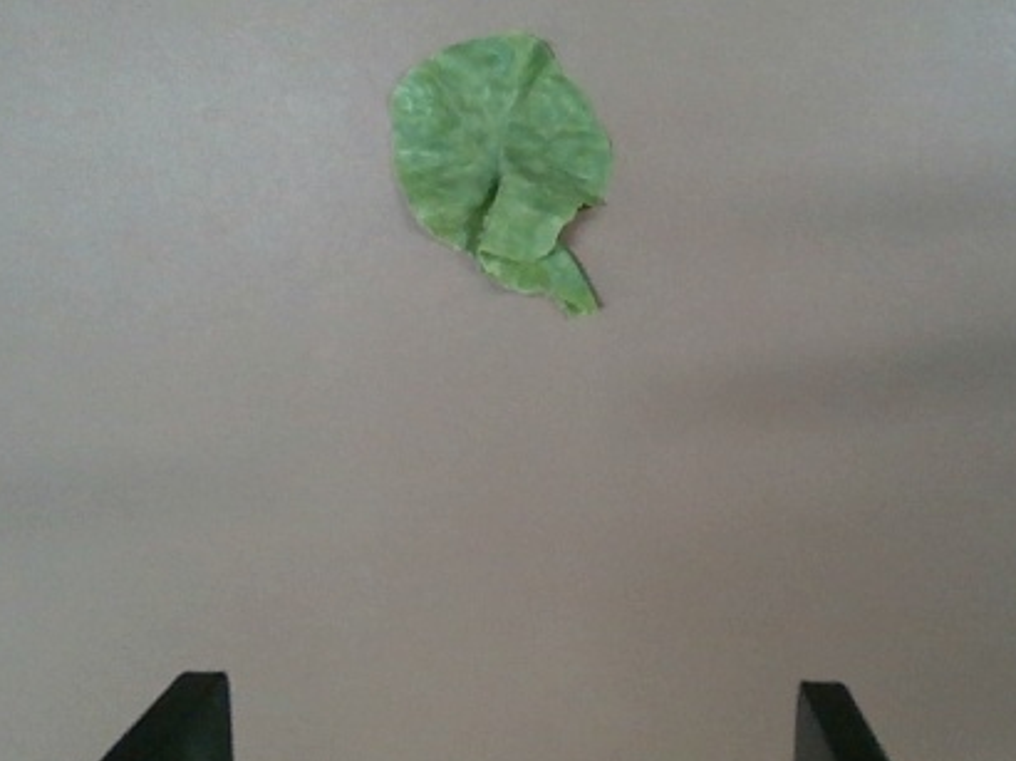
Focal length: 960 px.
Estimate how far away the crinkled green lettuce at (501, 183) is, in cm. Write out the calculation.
Actual size ≈ 12.3 cm
Endpoints: (501, 35), (501, 283)
Apparent size = 283 - 35 = 248 px
Distance = focal length · actual size / apparent size = 960 · 12.3 / 248 = 47.6 cm
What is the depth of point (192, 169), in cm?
49.4
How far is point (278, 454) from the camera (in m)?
0.526
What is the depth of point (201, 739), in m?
0.141
